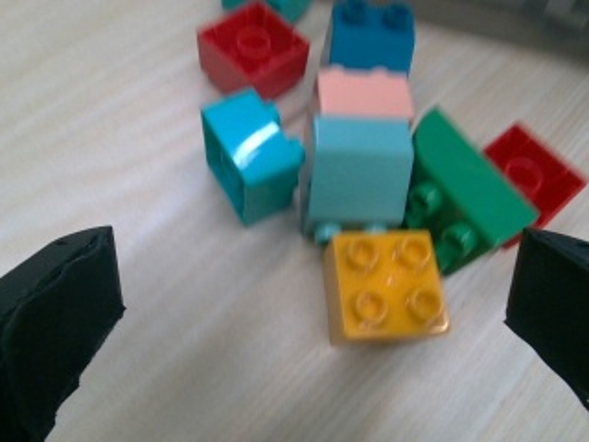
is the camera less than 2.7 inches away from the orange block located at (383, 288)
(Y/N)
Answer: N
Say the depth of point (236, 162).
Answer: Approx. 4.7 inches
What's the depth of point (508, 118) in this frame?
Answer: Approx. 7.1 inches
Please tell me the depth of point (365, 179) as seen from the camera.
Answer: Approx. 5.0 inches
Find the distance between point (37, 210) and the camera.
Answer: Approx. 5.4 inches
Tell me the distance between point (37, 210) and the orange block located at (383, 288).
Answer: Approx. 4.8 inches
